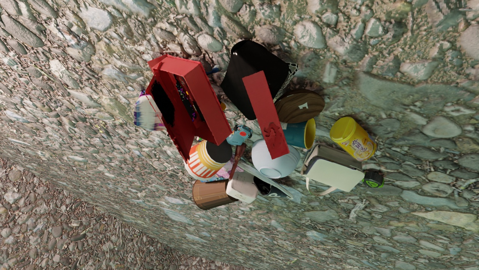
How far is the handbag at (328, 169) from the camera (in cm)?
97.3
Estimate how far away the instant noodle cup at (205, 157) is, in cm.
108.4
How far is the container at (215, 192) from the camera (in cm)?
133.1
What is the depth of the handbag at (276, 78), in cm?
72.2
